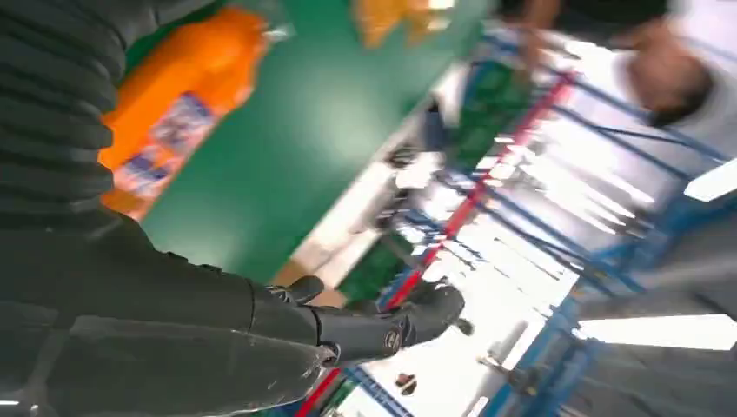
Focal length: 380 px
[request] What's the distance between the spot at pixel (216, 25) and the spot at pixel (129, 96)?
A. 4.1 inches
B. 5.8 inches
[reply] A.
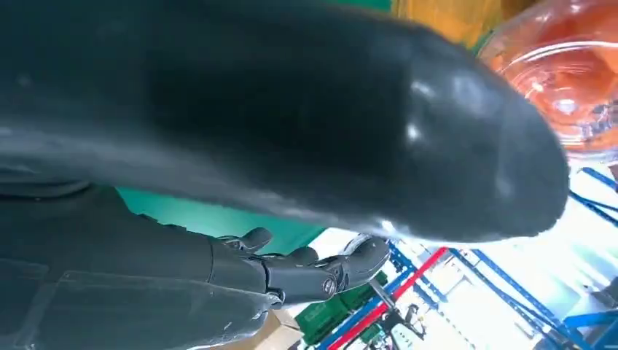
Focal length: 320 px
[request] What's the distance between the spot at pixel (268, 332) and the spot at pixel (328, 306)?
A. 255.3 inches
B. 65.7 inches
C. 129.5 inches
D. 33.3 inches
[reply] B.
